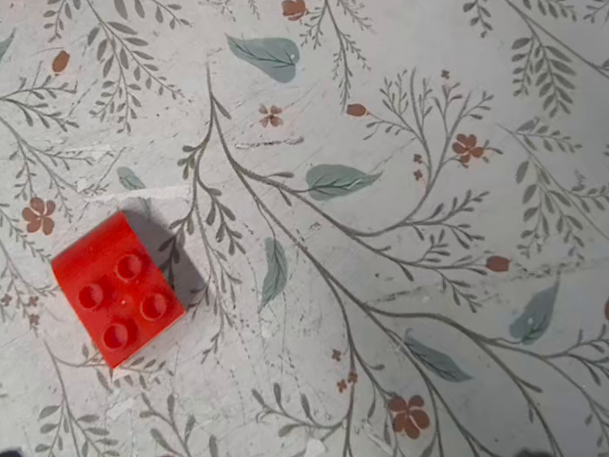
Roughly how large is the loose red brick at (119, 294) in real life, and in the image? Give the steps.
Actual span: about 4.4 cm
Edge pixels: (82, 237), (149, 341)
Span in the image = sqrt((149 - 82)^2 + (341 - 237)^2) = 124 px
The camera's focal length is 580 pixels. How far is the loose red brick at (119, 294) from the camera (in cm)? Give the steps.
Distance from the camera = focal length * actual span / span in the image = 580 * 4.4 / 124 = 20.6 cm
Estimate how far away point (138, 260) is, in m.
0.211
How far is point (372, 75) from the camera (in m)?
0.261
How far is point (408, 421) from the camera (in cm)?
22.6
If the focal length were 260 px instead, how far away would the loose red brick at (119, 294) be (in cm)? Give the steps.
Distance from the camera = focal length * actual span / span in the image = 260 * 4.4 / 124 = 9.2 cm
